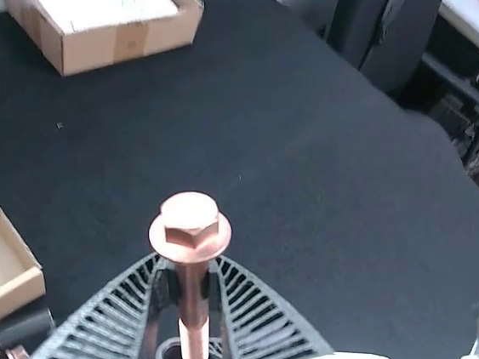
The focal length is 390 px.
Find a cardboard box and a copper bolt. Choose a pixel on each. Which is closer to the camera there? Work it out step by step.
Cardboard box: at (74, 53), depth ≈ 39.2 cm
Copper bolt: at (190, 233), depth ≈ 10.2 cm
Compare the depths: 10.2 < 39.2
Closer: copper bolt
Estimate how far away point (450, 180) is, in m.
0.548
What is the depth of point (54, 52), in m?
0.390
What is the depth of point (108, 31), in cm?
40.7
